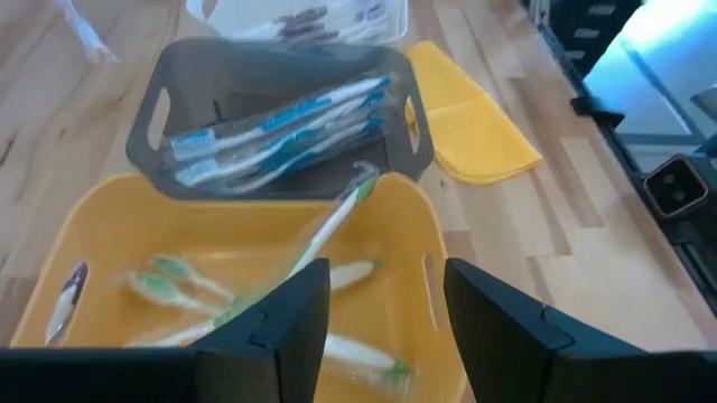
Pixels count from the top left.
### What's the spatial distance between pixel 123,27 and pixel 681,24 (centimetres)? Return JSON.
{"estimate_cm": 330.8}

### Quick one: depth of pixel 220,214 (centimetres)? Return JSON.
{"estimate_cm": 24.4}

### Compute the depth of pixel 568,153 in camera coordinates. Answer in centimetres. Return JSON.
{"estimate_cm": 37.5}

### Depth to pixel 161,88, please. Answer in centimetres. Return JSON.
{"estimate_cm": 26.8}

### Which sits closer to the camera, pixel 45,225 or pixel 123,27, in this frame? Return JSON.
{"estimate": "pixel 45,225"}

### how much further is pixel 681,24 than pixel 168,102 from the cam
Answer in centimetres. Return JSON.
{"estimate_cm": 212.8}

